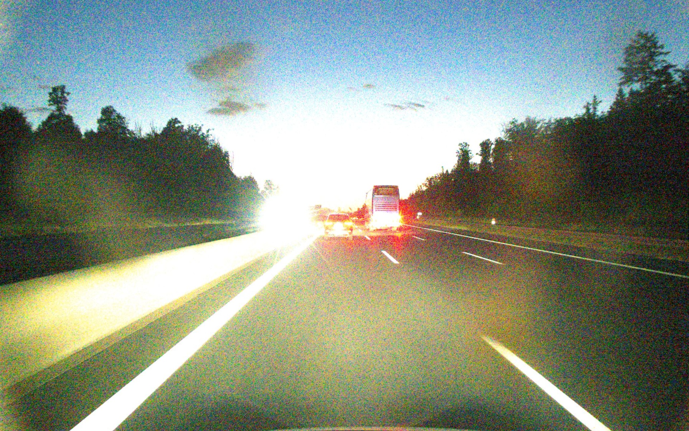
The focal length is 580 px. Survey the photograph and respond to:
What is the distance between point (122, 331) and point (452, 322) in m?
4.45

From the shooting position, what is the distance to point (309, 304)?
9.76 m

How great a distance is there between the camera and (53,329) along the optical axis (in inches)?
239

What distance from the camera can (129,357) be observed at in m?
6.09

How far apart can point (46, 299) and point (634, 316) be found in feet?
26.6

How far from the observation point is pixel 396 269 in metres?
16.3

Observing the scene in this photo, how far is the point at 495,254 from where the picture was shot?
919 inches

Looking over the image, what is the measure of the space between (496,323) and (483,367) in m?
2.61

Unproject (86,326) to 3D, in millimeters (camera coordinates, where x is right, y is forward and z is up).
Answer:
(-3048, 6704, -1258)

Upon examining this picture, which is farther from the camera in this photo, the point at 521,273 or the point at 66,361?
the point at 521,273

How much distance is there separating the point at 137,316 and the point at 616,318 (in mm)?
7083

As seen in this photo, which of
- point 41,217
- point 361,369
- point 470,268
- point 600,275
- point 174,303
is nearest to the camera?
point 361,369

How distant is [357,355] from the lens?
6.34 metres

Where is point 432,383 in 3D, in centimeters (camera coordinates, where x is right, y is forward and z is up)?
(76, 535, -151)

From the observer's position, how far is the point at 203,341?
692cm

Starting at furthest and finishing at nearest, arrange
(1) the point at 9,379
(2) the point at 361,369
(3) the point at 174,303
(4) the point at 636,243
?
(4) the point at 636,243, (3) the point at 174,303, (2) the point at 361,369, (1) the point at 9,379

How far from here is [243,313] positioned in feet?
29.2

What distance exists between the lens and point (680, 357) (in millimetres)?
6388

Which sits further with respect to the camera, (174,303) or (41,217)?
(41,217)

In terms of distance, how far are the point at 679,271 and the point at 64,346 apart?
1589 cm

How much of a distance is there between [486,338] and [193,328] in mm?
3826

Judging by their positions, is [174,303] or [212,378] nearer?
[212,378]

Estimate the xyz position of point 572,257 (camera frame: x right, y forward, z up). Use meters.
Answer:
(8.27, 21.55, -1.60)
